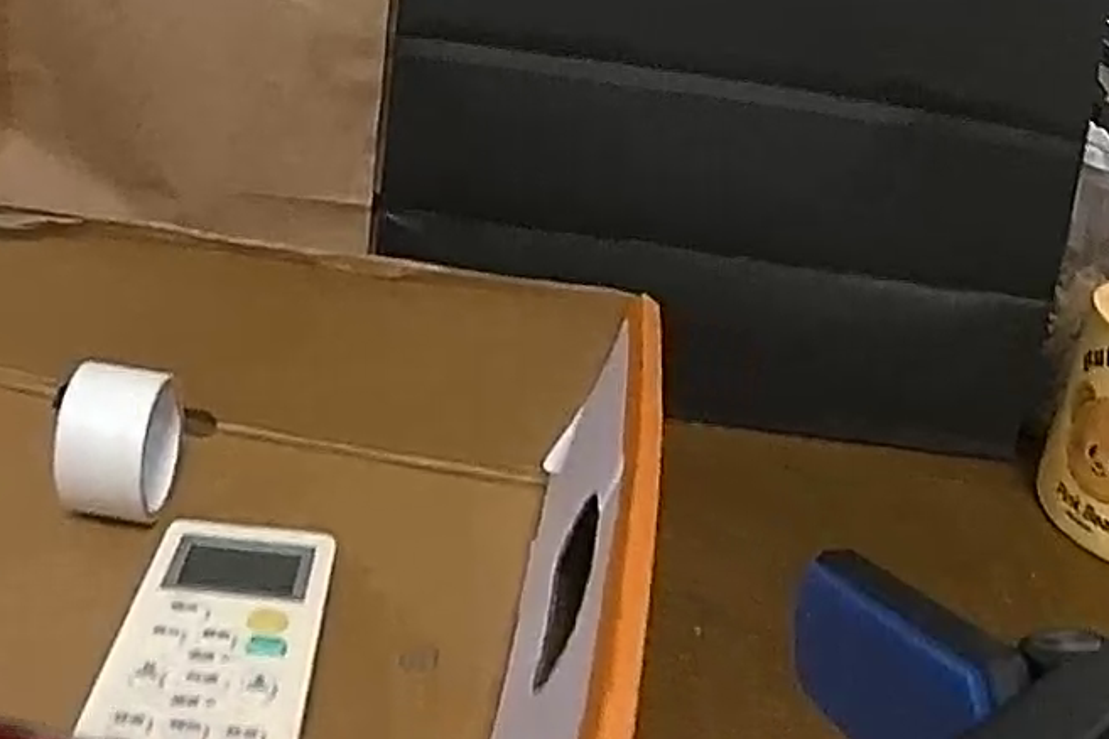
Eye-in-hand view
- If this image were displayed normally, would the white remote seen at [228, 641] show up on the right or left half?
A. right
B. left
- B
- If the photo were rotated a quarter turn counterclockwise, would the white remote seen at [228, 641] end up nearer the top or bottom?
A. bottom
B. top
- A
- If you spun the picture half a turn, which of the white tape roll seen at [119, 439] or the white remote seen at [228, 641] would sit lower in the frame?
A. the white remote
B. the white tape roll
- B
